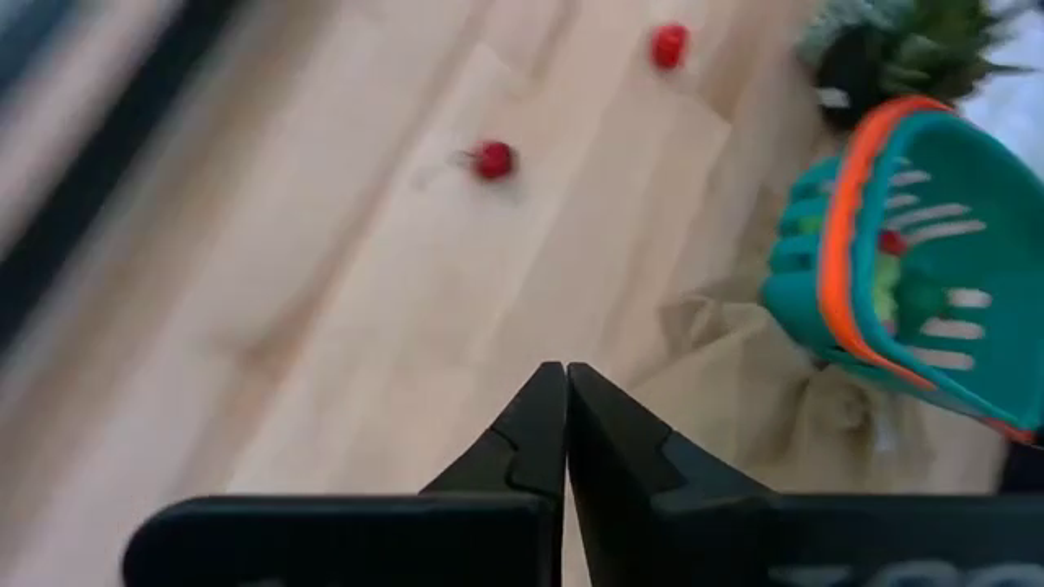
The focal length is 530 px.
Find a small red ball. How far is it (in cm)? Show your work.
Position in the image: (491, 155)
Opposite edges: (472, 160), (514, 160)
Apparent span = 514 - 472 = 42 px
Real span ~ 2.3 cm
Depth = focal length * real span / apparent span = 530 * 2.3 / 42 = 29.0 cm
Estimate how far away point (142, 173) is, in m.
0.227
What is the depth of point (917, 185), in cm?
38.1
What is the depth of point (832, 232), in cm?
30.3
